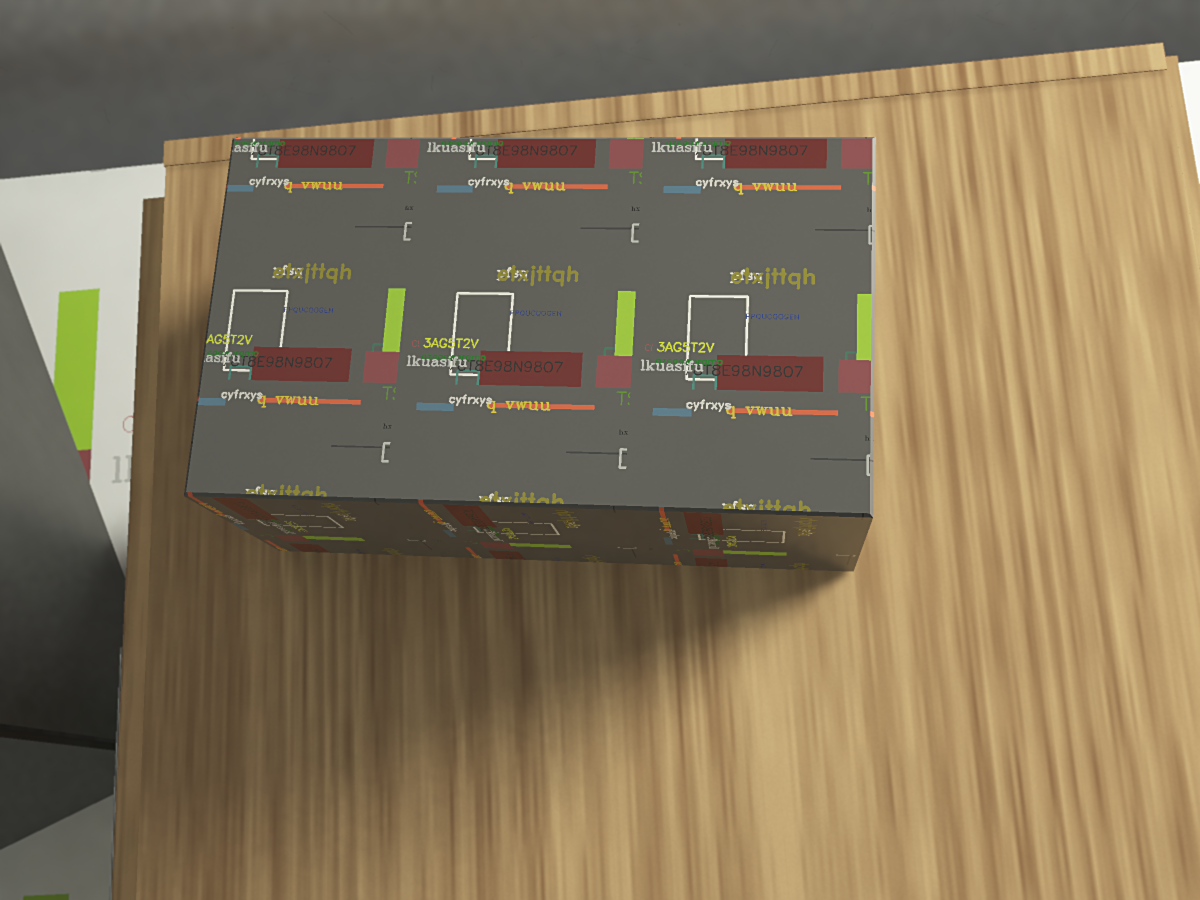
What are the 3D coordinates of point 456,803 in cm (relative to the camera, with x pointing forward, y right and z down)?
(36.3, -3.7, 9.2)

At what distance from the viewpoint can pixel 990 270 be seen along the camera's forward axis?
384 mm

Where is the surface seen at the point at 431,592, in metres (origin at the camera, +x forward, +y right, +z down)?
(0.378, -0.046, 0.039)

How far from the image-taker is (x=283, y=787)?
369mm

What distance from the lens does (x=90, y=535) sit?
0.731m

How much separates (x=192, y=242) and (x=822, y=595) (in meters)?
0.211

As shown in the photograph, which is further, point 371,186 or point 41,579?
point 41,579

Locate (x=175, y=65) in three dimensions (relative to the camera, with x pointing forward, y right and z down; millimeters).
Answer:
(866, -264, -239)

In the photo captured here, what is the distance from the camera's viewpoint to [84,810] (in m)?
0.720

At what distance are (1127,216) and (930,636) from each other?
0.426 feet

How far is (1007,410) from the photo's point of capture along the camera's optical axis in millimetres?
374

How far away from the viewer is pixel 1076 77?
39.6 centimetres

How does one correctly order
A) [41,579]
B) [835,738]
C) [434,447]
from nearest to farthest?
[434,447] → [835,738] → [41,579]

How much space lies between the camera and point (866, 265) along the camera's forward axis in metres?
0.317

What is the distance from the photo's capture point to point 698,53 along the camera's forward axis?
0.882 metres

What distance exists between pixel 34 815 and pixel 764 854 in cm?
46.9

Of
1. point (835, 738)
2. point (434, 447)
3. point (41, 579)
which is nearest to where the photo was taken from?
point (434, 447)

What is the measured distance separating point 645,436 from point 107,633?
0.466 meters

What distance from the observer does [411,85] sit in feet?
2.959

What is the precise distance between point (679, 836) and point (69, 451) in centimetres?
52.0

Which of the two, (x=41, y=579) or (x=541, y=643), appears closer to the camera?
(x=541, y=643)

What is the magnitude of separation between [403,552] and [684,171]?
0.128m
